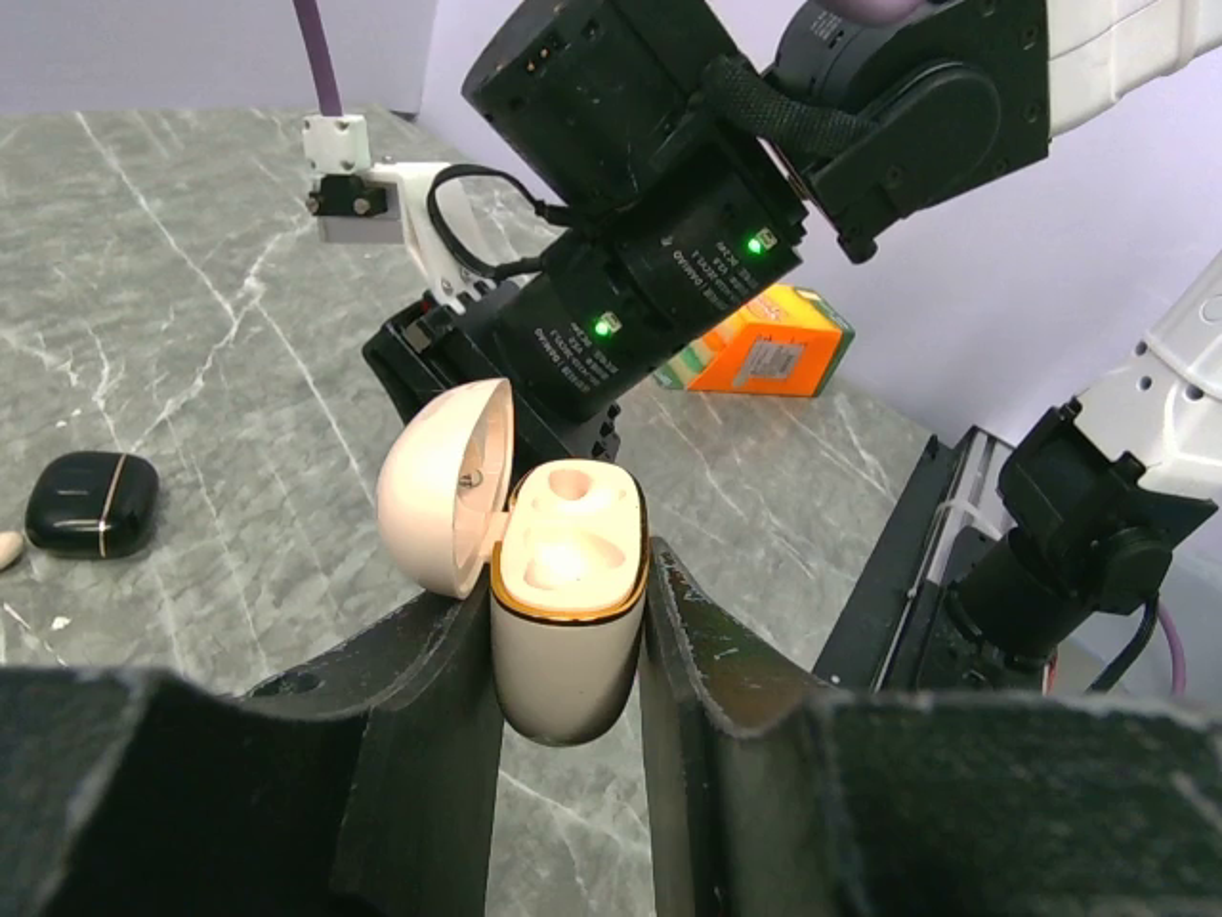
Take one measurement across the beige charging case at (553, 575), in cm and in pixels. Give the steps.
True span ≈ 5.0 cm
Edges: (431, 401), (629, 684)
Span in pixels = √((629 − 431)² + (684 − 401)²) = 345 px
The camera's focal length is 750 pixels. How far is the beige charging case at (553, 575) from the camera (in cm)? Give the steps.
Depth = focal length × true span / span in pixels = 750 × 5.0 / 345 = 10.9 cm
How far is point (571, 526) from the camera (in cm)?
11.7
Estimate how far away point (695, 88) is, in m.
0.22
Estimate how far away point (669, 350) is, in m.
0.27
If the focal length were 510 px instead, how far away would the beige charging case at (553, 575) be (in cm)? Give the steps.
Depth = focal length × true span / span in pixels = 510 × 5.0 / 345 = 7.4 cm
